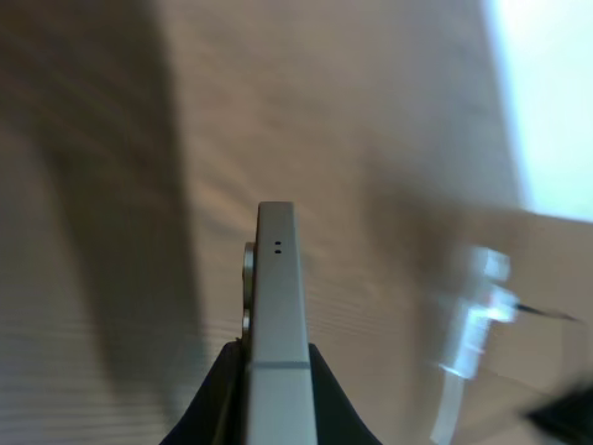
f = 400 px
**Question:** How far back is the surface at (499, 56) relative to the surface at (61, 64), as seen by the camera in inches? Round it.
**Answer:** 17

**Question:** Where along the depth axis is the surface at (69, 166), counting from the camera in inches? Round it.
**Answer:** 5

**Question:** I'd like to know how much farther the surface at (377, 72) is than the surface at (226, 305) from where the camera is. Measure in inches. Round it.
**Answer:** 3

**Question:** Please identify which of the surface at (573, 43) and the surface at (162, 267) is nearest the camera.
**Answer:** surface at (162, 267)

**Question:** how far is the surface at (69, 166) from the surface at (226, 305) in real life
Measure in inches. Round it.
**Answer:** 4

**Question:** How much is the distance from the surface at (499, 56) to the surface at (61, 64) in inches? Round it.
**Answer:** 22

